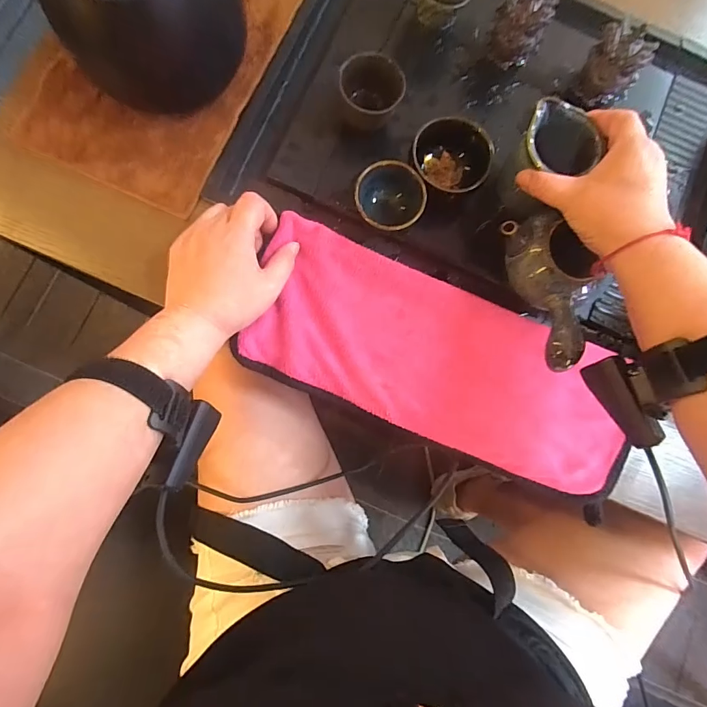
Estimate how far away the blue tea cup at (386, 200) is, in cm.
37.0
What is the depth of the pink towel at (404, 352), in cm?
36.5
